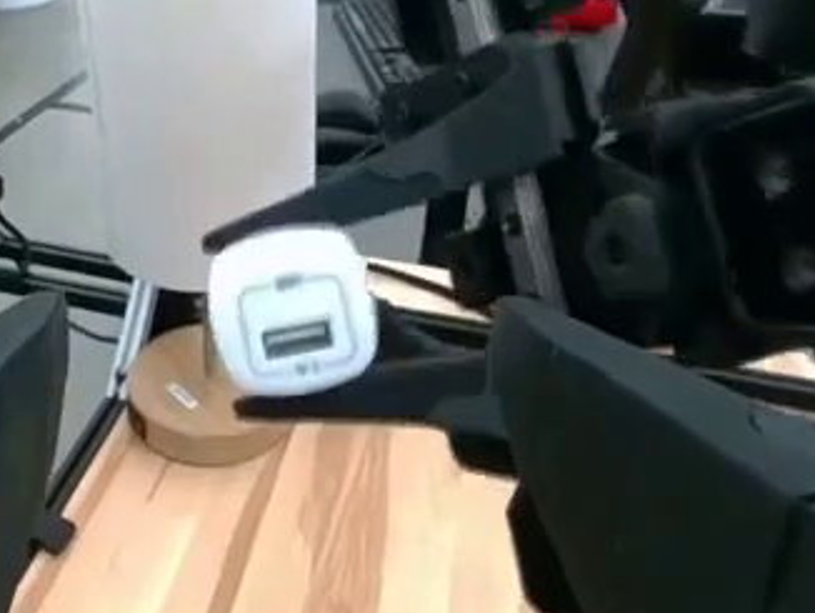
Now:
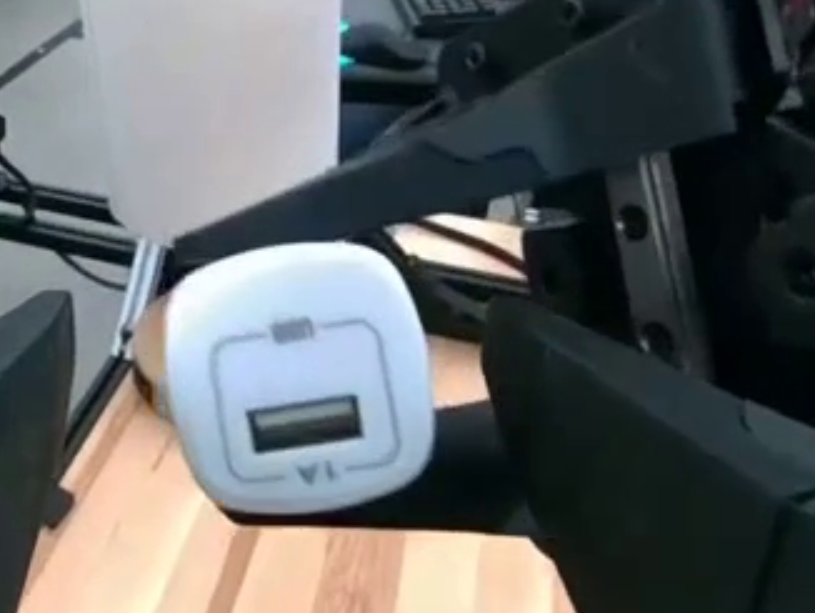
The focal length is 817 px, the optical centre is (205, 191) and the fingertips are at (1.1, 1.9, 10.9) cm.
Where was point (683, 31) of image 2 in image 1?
[529, 91]
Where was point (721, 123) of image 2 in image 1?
[554, 151]
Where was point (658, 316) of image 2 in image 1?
[532, 286]
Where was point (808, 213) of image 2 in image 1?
[613, 210]
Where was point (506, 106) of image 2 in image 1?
[418, 142]
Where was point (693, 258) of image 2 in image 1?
[554, 246]
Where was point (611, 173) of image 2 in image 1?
[497, 191]
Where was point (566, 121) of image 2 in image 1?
[457, 152]
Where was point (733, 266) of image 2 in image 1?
[576, 249]
